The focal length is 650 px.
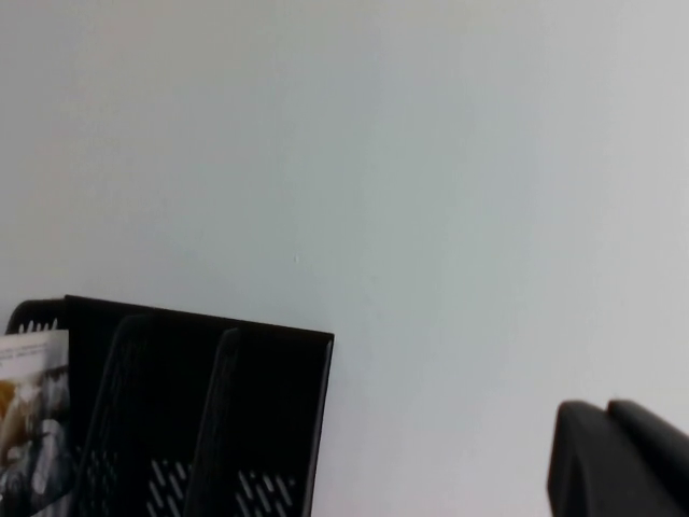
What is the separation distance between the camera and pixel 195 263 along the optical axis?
53.2 cm

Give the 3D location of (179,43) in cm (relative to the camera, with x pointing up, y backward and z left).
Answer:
(19.0, -54.3, 13.4)

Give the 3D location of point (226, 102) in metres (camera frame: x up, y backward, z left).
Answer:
(0.139, -0.535, 0.094)

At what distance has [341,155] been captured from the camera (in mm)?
519

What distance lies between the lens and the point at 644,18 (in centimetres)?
49.4

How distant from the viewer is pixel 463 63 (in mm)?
508

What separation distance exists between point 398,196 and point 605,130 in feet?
0.530

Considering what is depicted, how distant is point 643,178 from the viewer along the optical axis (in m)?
0.492

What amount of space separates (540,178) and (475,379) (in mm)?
162

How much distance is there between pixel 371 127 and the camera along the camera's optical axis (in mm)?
516

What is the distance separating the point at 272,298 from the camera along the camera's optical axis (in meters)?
0.523

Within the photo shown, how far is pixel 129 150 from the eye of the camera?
0.546m

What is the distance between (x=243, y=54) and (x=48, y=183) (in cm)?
19.8

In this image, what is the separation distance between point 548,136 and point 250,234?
0.801 ft

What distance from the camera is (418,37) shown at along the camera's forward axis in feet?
1.683

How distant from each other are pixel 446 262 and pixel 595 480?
422 mm

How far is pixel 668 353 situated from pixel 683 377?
20 mm

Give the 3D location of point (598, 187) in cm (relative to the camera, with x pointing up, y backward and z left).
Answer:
(6.4, -49.6, -19.3)
